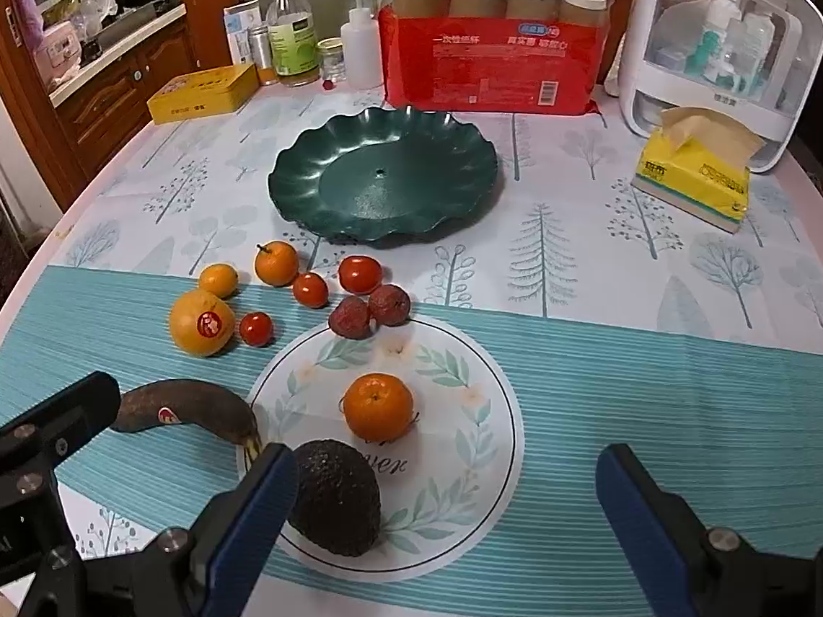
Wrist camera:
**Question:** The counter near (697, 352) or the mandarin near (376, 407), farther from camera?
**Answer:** counter

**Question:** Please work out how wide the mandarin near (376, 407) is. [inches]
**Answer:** 2

